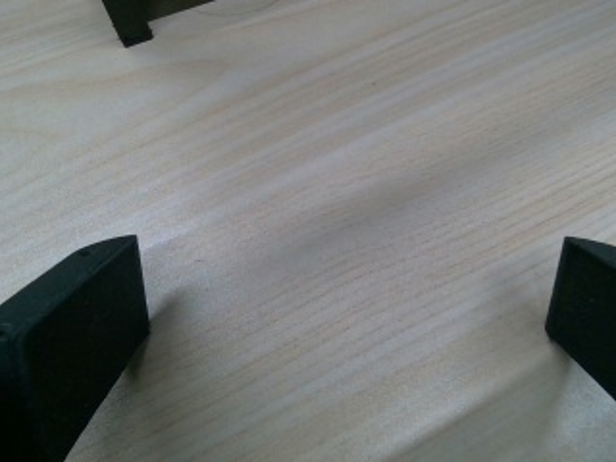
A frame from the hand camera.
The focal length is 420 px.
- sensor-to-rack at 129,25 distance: 0.191m.
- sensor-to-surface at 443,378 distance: 0.130m.
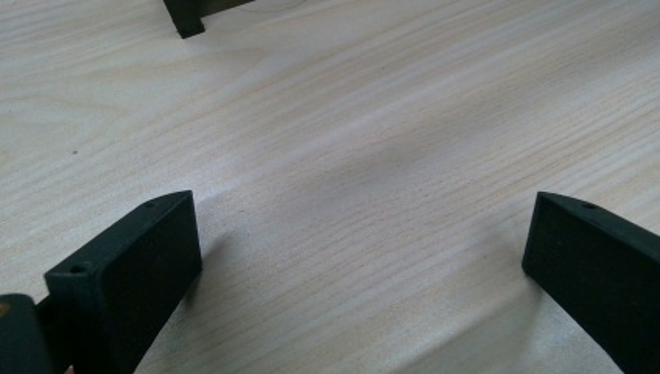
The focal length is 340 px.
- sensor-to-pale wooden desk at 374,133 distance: 0.167m.
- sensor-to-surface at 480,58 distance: 0.189m.
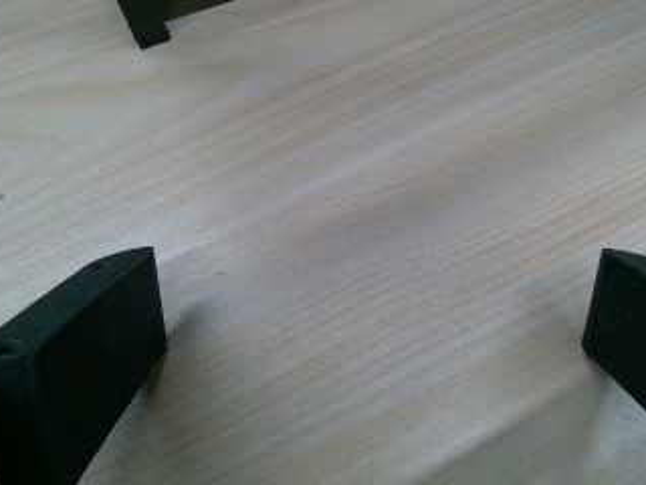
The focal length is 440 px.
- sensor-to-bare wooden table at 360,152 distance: 0.170m.
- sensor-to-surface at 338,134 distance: 0.174m.
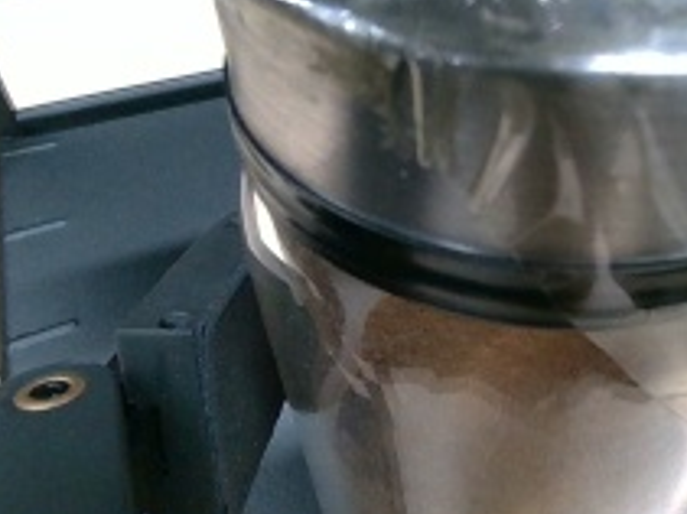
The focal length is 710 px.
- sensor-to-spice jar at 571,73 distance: 0.043m.
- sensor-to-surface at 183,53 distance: 0.306m.
